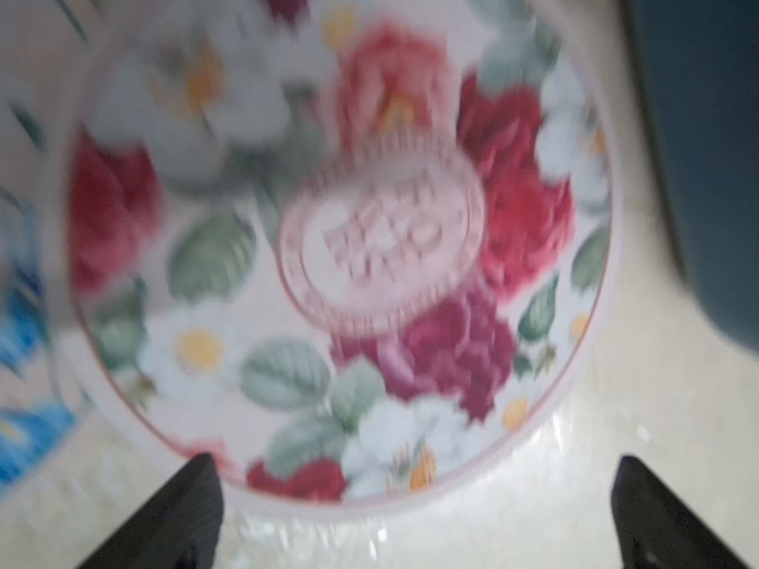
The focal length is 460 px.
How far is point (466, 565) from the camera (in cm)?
16.7
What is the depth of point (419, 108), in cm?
13.5
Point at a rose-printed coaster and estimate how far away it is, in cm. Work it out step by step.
Pixel: (334, 184)
Edges: (66, 270), (614, 155)
Span in the image = sqrt((614 - 66)^2 + (270 - 155)^2) = 560 px
Real span ≈ 16.4 cm
Depth = focal length * real span / span in the image = 460 * 16.4 / 560 = 13.5 cm
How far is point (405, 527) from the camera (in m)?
0.156
